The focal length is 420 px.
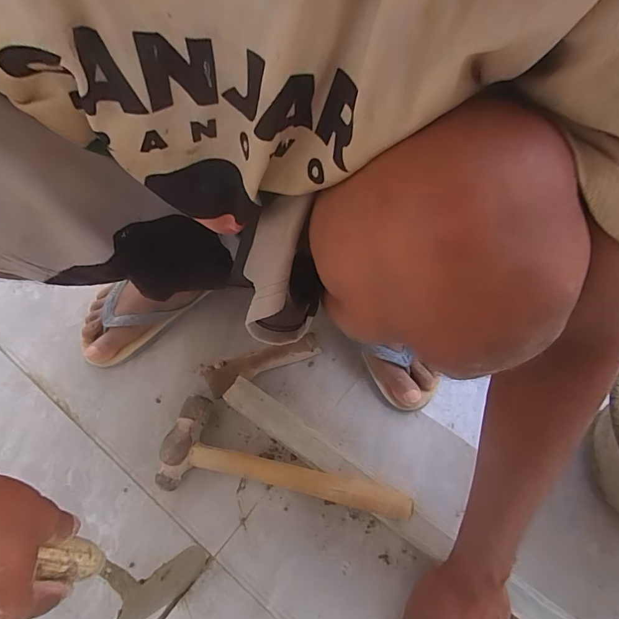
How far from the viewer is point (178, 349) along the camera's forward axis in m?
0.605

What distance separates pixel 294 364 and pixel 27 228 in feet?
1.276

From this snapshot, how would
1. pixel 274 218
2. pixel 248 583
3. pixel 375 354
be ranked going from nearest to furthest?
pixel 274 218 → pixel 248 583 → pixel 375 354

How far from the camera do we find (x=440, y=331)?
7.57 inches

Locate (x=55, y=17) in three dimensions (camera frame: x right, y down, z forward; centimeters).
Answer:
(-10.0, -11.4, 17.9)

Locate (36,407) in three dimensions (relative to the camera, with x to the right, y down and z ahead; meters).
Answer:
(-0.379, 0.139, 0.565)

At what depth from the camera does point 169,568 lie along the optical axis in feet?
1.158

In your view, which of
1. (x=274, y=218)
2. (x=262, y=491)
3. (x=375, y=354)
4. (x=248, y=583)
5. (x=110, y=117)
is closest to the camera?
(x=110, y=117)

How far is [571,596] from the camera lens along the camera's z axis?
0.417 metres

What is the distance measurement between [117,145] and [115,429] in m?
0.435

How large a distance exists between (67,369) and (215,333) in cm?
21.5

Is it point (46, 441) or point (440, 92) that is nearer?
point (440, 92)

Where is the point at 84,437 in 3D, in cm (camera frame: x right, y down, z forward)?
(-30.1, 17.3, 54.0)

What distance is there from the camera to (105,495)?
0.499 meters

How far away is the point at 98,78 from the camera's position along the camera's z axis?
207mm

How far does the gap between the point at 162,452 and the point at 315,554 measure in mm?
219

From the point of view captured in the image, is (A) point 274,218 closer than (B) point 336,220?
No

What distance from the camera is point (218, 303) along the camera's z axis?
2.085ft

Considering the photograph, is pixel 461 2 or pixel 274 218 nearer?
pixel 461 2

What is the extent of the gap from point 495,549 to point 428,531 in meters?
0.099

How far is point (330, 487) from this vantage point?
443 mm

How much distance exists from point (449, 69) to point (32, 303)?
0.696m

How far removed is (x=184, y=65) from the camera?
209mm
